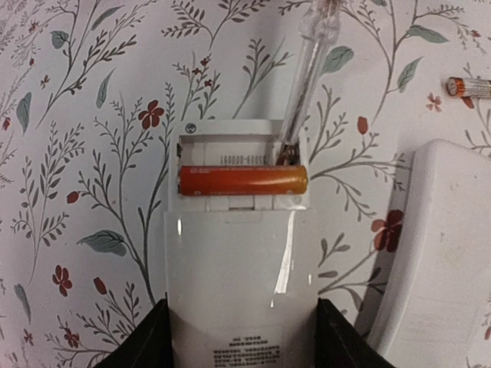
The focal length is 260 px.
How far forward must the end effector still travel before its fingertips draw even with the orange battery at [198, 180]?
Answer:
The orange battery at [198, 180] is 1.8 centimetres ahead.
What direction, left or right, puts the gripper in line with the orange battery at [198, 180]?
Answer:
Left, no doubt.
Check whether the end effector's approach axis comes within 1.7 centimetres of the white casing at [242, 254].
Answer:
No.
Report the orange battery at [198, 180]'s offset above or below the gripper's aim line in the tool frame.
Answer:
Move the gripper 4.9 centimetres up.
